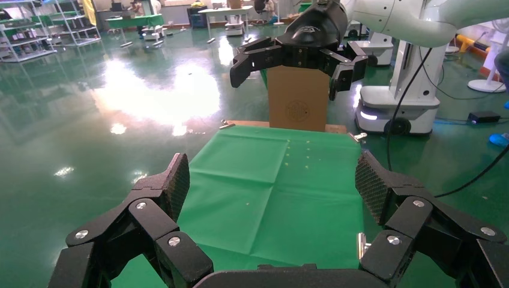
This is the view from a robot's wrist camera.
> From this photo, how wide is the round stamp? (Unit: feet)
0.5 feet.
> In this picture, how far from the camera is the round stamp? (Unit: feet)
5.4 feet.
